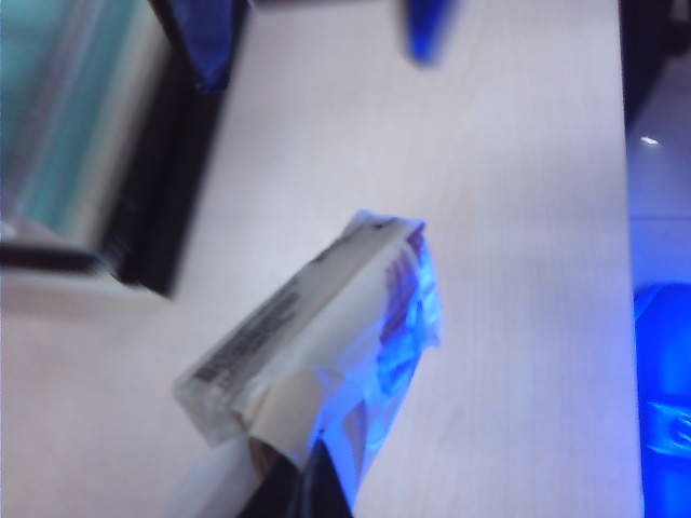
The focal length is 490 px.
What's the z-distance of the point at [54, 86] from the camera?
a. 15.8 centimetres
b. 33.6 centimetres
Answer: b.
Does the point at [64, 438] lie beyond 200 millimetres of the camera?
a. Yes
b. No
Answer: a.
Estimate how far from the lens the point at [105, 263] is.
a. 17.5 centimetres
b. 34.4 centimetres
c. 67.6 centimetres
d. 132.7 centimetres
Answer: b.
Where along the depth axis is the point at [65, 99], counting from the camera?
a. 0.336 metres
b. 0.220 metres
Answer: a.
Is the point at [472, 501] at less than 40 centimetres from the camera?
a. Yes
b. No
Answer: a.
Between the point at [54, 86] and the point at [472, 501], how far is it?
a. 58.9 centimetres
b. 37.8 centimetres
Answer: b.
